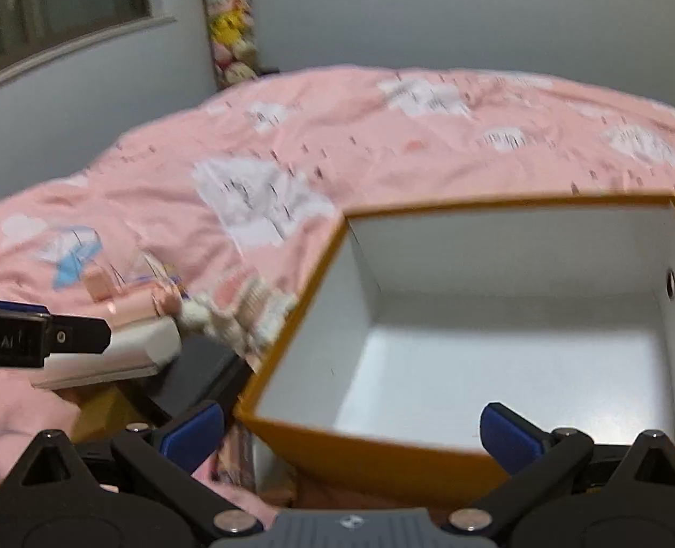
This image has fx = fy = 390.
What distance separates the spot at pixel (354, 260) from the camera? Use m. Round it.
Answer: Roughly 0.40m from the viewpoint.
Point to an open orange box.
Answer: (393, 455)
